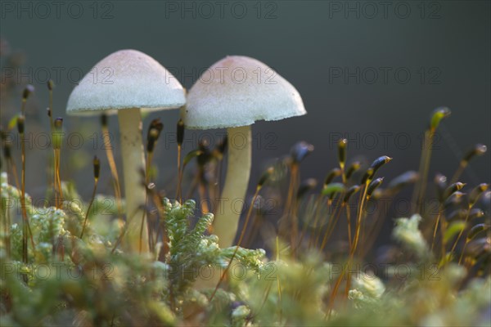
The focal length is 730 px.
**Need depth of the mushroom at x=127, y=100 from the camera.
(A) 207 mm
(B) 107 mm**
B

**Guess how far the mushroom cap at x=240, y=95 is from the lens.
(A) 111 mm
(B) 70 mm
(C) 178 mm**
A

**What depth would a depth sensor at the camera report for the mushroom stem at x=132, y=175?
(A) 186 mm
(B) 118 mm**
B

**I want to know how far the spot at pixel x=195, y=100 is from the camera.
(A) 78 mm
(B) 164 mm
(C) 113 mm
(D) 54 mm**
C

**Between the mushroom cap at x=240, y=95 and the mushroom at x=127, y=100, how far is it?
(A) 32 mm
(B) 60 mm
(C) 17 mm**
C

